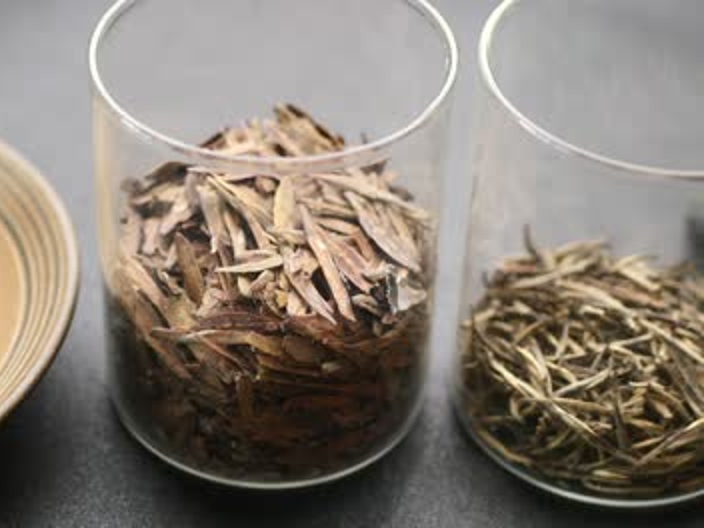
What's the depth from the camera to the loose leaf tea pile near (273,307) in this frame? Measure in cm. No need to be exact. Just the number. 46
